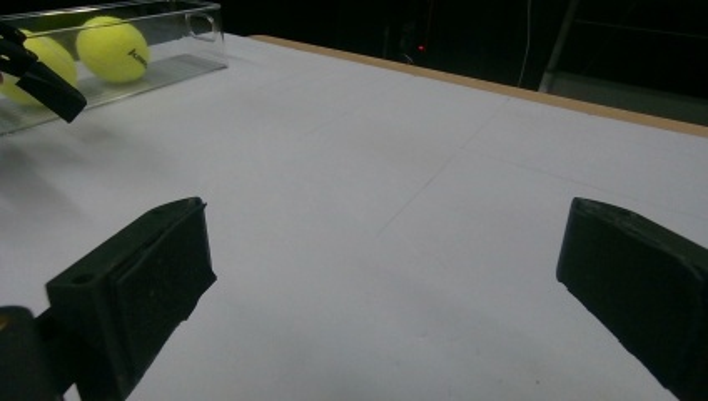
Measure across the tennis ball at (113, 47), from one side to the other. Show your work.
Real span: about 5.5 cm
Edge pixels: (100, 75), (125, 24)
Span in the image = sqrt((125 - 100)^2 + (75 - 24)^2) = 57 px
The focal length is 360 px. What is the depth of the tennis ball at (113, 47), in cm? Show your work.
Depth = focal length * real span / span in the image = 360 * 5.5 / 57 = 34.7 cm
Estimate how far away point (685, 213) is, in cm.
24.6
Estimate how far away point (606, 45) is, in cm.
131.6
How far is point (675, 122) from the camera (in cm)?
38.6
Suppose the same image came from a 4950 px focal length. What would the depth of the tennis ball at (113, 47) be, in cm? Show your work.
Depth = focal length * real span / span in the image = 4950 * 5.5 / 57 = 477.6 cm
